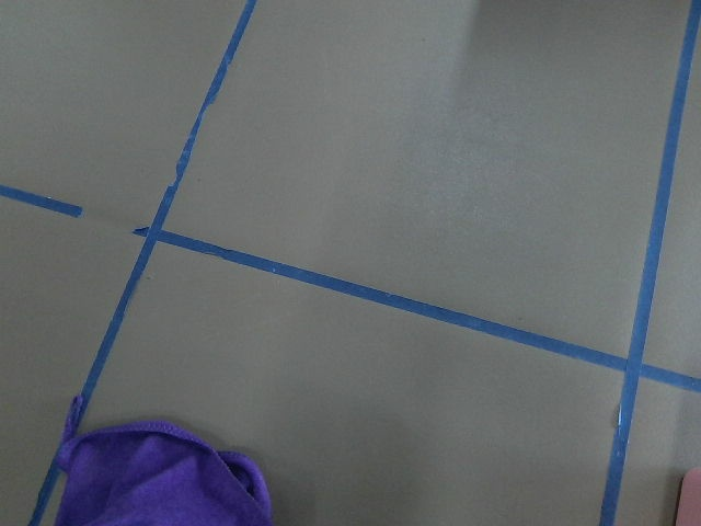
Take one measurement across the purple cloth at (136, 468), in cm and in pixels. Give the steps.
Physical size ≈ 15.3 cm
Edges: (61, 468), (257, 468)
Size in the image = 257 - 61 = 196 px
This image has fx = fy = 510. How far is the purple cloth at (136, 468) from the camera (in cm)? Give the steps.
Distance from the camera = focal length × physical size / size in the image = 510 × 15.3 / 196 = 39.8 cm
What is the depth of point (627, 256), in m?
0.404
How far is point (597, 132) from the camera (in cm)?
43.2
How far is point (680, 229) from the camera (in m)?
0.406
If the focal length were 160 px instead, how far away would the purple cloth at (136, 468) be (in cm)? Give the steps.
Distance from the camera = focal length × physical size / size in the image = 160 × 15.3 / 196 = 12.5 cm
